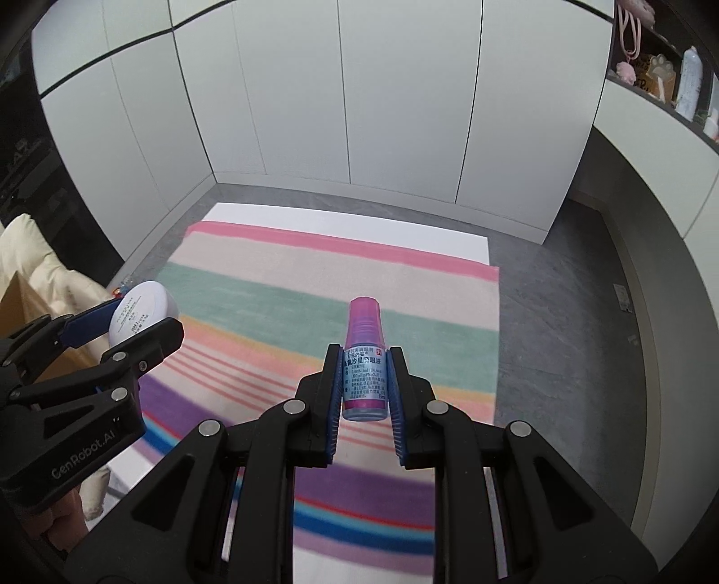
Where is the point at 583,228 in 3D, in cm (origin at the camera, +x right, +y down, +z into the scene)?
(120.2, -29.0, 110.7)

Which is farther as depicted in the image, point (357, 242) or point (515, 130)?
point (515, 130)

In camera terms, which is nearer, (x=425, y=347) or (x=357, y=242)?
(x=425, y=347)

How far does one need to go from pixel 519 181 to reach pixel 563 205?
0.668m

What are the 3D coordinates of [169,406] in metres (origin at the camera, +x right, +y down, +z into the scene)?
(-0.246, 0.160, 0.269)

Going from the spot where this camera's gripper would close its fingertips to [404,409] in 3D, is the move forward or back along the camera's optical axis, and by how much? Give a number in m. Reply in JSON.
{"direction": "back", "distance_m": 0.054}

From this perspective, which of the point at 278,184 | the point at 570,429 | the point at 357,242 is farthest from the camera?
the point at 278,184

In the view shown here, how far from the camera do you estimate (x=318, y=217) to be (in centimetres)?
46.9

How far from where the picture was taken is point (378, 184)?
1150 millimetres

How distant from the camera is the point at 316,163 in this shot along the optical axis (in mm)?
1160

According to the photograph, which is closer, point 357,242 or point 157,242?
point 357,242

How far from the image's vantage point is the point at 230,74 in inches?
34.43

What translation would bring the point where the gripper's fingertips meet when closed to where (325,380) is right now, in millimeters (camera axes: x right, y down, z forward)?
(-13, -3, -40)

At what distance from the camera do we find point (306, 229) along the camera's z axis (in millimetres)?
452

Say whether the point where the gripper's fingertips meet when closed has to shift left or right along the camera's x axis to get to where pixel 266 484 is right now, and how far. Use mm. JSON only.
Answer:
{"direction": "left", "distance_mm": 21}

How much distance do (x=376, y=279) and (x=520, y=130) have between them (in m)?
0.818

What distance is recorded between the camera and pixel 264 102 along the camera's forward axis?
968 mm

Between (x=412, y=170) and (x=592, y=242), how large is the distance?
1.023 metres

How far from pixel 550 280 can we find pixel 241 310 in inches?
42.65

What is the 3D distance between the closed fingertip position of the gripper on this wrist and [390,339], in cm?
20.1

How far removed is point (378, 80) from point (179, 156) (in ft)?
3.561

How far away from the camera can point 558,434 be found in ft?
1.877

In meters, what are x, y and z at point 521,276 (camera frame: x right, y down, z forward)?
(0.627, -0.024, 0.941)

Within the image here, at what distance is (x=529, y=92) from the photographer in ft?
1.991

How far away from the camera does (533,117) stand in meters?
0.665

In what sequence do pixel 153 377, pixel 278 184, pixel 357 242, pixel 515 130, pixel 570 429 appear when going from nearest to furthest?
pixel 153 377
pixel 357 242
pixel 570 429
pixel 515 130
pixel 278 184

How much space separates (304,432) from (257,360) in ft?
0.894
